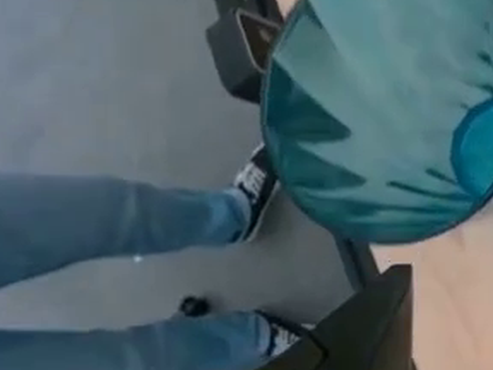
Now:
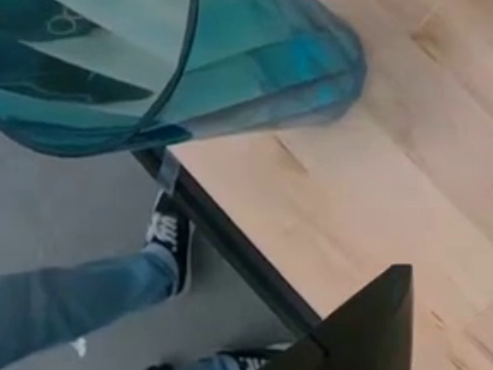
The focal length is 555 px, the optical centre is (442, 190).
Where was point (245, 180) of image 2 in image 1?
hidden
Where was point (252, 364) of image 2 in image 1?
[282, 335]
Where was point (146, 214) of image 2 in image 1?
[241, 160]
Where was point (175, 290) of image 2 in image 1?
[241, 237]
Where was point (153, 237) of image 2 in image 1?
[240, 183]
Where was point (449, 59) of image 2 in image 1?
out of view
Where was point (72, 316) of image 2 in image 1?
[151, 234]
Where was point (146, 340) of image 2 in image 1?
[197, 272]
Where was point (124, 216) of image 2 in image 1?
[219, 153]
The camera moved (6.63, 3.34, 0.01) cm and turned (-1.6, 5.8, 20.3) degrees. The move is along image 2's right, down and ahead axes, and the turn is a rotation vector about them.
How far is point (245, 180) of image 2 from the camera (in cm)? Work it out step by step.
Match in image 1: hidden, so can't triangulate
Depth by eye ≈ 32.5 cm
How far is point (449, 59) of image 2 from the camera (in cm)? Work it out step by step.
Match in image 1: out of view, so can't triangulate
Depth by eye ≈ 28.9 cm
